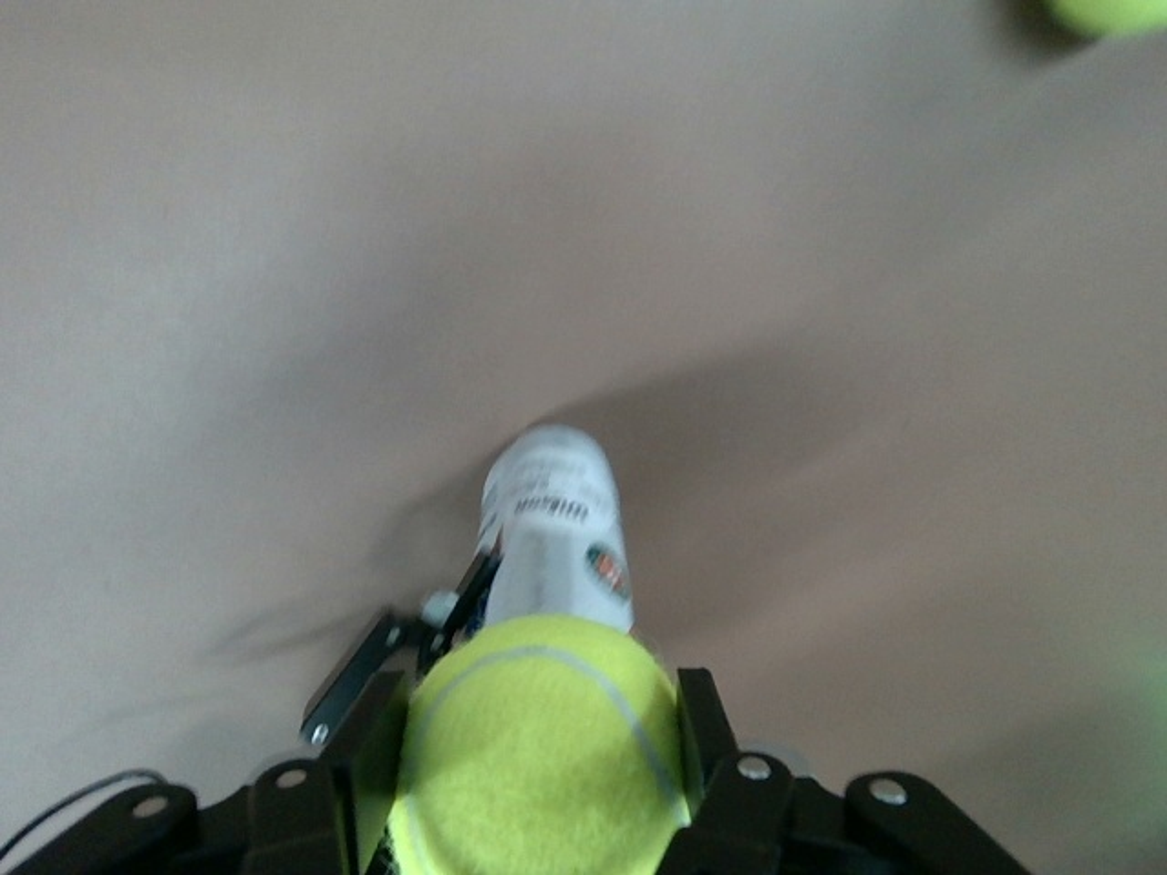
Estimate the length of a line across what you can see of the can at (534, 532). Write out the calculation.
Physical size ≈ 6.6 cm
Endpoints: (479, 538), (620, 525)
Apparent size = √((620 - 479)² + (538 - 525)²) = 142 px
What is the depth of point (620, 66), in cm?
31.6
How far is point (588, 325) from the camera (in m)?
0.377
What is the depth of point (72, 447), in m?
0.410
